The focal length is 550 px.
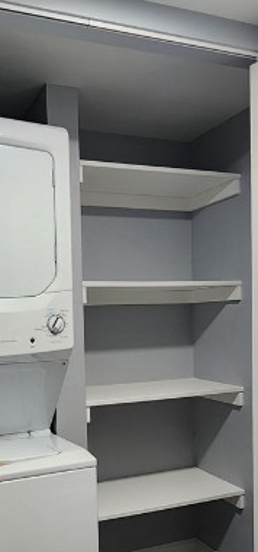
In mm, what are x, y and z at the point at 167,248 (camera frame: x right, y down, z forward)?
(202, -136, 2969)

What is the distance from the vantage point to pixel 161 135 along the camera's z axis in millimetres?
2965

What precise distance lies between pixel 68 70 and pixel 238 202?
0.99 meters

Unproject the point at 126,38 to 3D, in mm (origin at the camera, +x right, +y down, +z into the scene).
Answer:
(-10, -718, 1785)

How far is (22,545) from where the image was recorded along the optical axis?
62.7 inches

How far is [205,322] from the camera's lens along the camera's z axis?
2.90 m

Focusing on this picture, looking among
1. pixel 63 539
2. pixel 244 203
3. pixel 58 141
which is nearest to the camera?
pixel 63 539

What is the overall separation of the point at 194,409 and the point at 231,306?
658 millimetres

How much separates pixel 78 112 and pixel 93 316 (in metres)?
0.95

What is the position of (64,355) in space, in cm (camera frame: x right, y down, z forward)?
(-25, 31, 205)

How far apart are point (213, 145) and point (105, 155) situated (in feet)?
1.84

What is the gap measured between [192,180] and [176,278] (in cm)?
56

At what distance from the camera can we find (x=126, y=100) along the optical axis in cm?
247

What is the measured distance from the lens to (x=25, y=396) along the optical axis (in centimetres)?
201

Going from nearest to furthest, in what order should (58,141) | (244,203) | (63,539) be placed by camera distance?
(63,539) < (58,141) < (244,203)

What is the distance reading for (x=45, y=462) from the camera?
1.70 metres

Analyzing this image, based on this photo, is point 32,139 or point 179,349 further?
point 179,349

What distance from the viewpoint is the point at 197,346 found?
117 inches

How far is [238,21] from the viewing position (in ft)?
6.36

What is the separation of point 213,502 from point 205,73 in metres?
2.04

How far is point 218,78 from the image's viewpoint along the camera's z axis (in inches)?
90.0

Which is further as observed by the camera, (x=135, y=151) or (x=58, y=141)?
(x=135, y=151)

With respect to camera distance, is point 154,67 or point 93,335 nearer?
point 154,67
